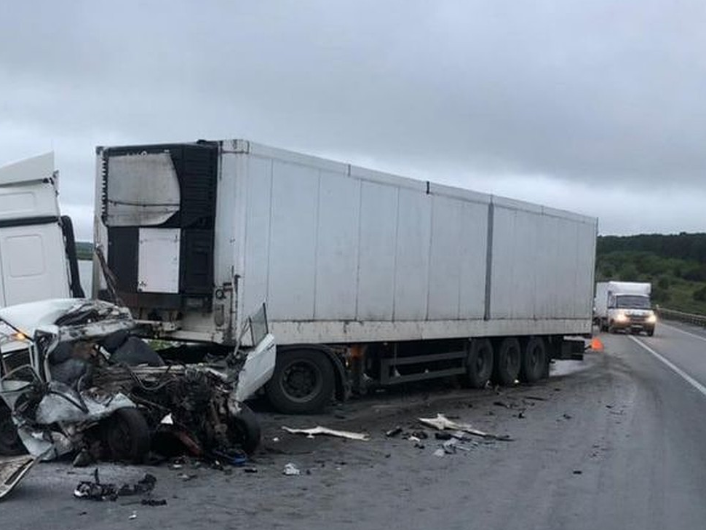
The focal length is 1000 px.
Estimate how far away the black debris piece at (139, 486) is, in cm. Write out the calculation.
Edges: (119, 496), (156, 478)
Actual size ≈ 34.0 cm
Apparent size = sqrt((156 - 119)^2 + (496 - 478)^2) = 41 px
Distance = focal length * actual size / apparent size = 1000 * 34.0 / 41 = 829.3 cm
